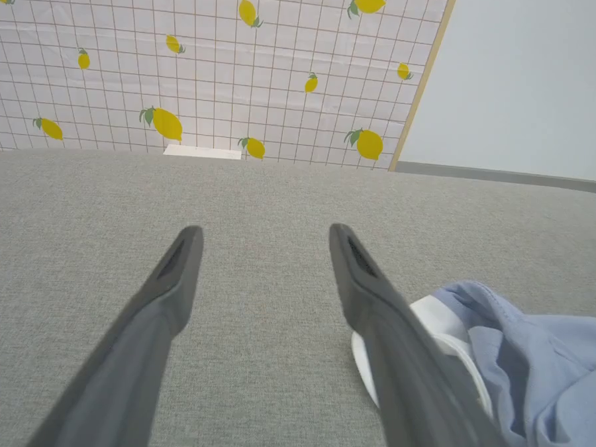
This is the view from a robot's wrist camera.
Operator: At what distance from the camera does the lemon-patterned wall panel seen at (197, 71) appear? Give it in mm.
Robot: 789 millimeters
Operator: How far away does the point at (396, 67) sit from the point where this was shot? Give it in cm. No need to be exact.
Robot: 85 centimeters
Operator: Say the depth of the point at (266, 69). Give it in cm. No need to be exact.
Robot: 81 centimeters
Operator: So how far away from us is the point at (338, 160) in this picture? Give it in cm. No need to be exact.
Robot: 99 centimeters
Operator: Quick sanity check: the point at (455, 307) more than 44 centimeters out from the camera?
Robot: Nope
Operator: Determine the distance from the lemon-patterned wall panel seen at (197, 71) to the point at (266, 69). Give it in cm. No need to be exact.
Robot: 18 centimeters
